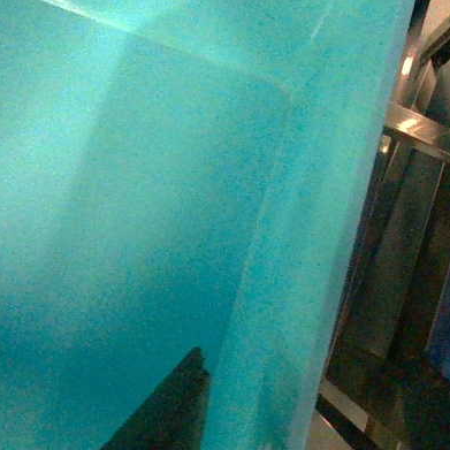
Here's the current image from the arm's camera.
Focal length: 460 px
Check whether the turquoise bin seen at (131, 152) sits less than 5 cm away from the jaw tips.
no
